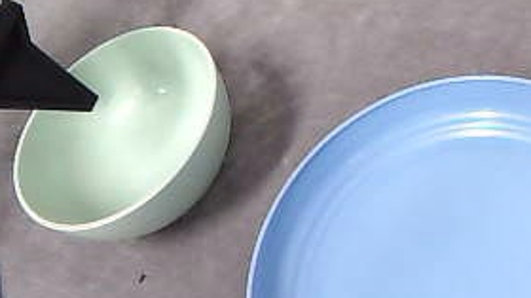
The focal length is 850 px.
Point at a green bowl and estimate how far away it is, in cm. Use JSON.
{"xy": [110, 173], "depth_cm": 53.8}
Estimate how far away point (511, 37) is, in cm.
46.9
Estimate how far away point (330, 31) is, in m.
0.531
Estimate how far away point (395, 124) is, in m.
0.446
